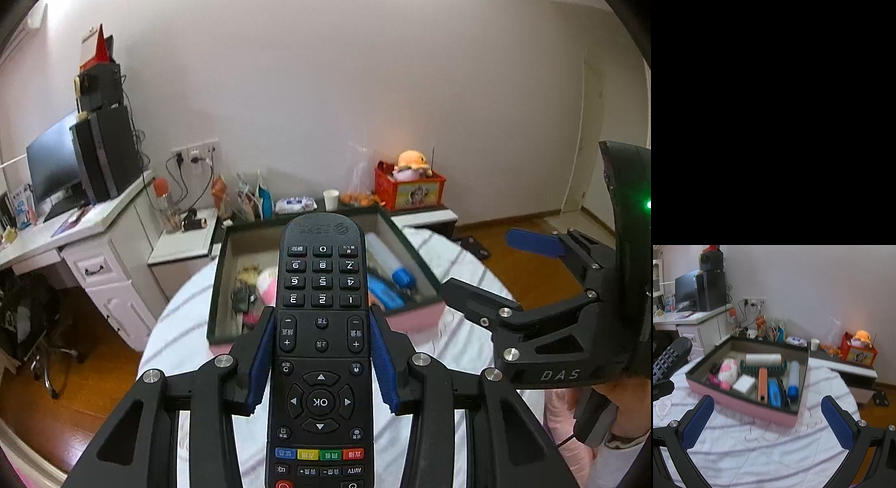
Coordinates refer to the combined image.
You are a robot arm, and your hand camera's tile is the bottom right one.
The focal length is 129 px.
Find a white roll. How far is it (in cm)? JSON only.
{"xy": [763, 359], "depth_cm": 35.0}
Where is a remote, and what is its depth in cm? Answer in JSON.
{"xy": [669, 359], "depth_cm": 11.7}
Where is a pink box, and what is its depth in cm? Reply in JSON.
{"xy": [744, 405], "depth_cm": 23.5}
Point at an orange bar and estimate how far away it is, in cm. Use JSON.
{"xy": [763, 384], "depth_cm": 29.7}
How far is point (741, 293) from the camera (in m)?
1.144
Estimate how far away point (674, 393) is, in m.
0.280
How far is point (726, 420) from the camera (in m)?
0.238
